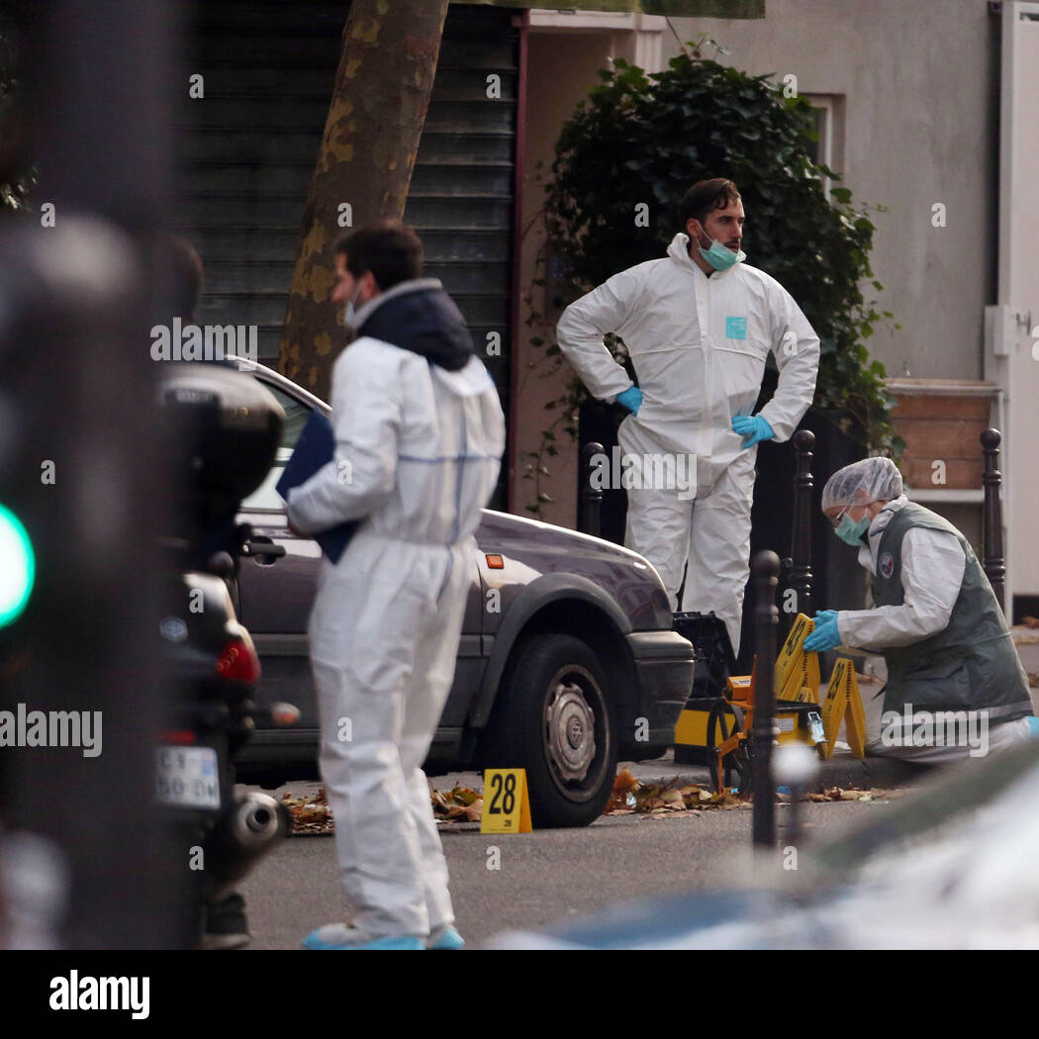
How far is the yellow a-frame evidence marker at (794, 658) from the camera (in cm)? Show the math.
Edges: (801, 612), (801, 702)
Real span parallel to the image plane ~ 36.7 cm
Span in the image = 702 - 612 = 90 px
Focal length ~ 4370 px
Distance from the camera = focal length * real span / span in the image = 4370 * 36.7 / 90 = 1782.0 cm
